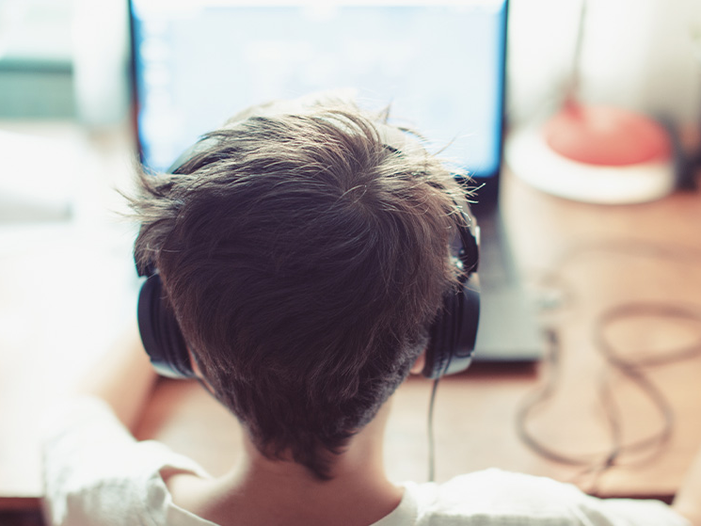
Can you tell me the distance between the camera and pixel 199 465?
0.77 m

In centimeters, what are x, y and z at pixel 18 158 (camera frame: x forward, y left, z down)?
(125, 49, -16)

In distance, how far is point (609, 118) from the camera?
1.25m

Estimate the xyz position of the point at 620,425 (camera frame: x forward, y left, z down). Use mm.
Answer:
(847, -272, 164)

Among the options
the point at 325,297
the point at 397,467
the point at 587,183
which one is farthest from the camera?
the point at 587,183

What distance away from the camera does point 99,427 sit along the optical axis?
78cm

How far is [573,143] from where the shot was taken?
4.02ft

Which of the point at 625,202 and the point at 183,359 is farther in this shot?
the point at 625,202

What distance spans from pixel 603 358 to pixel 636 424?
101 millimetres

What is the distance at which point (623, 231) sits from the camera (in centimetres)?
114

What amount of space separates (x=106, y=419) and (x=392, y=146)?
406 mm

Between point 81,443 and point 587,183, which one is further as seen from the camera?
point 587,183

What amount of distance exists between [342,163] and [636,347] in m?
0.54

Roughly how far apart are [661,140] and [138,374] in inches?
32.5

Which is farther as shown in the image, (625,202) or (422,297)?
(625,202)

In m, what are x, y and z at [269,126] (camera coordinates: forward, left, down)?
(0.57, 0.06, -0.09)

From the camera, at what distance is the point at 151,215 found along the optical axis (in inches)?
22.9

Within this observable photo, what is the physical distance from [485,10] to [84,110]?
65cm

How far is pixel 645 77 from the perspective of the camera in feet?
4.27

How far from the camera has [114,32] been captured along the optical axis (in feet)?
4.17

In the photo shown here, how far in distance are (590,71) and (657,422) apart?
0.66 meters

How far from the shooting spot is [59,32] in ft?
4.80

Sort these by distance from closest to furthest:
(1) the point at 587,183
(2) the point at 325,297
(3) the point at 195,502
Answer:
(2) the point at 325,297 < (3) the point at 195,502 < (1) the point at 587,183
